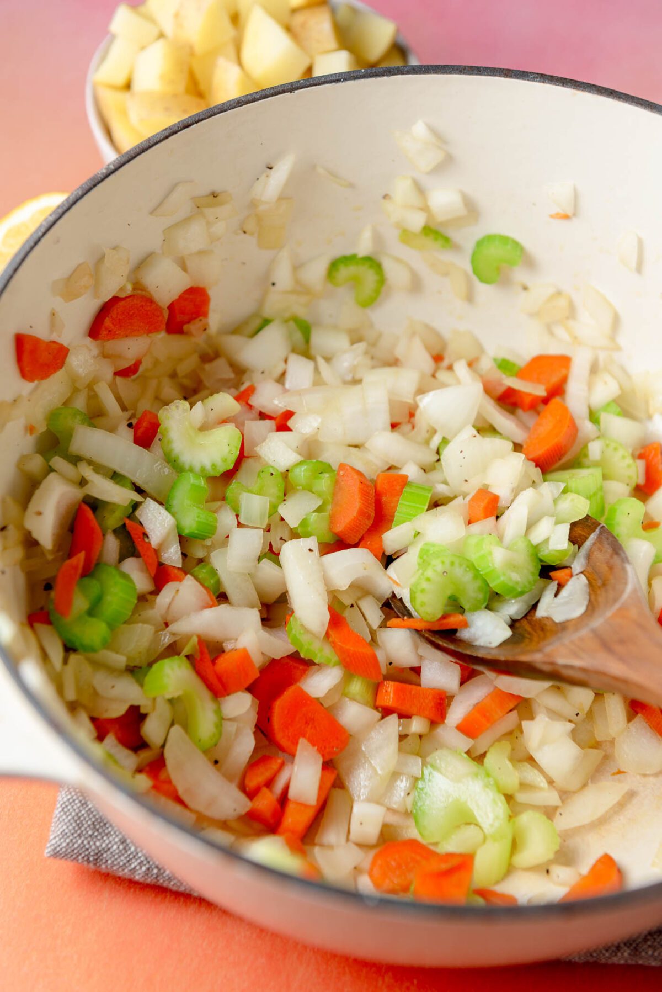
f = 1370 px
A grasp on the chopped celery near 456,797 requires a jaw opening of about 2.8 cm.
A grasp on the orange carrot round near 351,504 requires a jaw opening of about 1.3 cm.
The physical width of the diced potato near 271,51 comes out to 2.1 cm.
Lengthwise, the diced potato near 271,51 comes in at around 2.9 cm.
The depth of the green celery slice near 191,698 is 39.1 cm.
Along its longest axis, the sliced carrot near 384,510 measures 2.7 cm.
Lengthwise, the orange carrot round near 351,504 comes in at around 2.4 cm.
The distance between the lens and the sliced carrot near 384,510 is 44.3 cm.
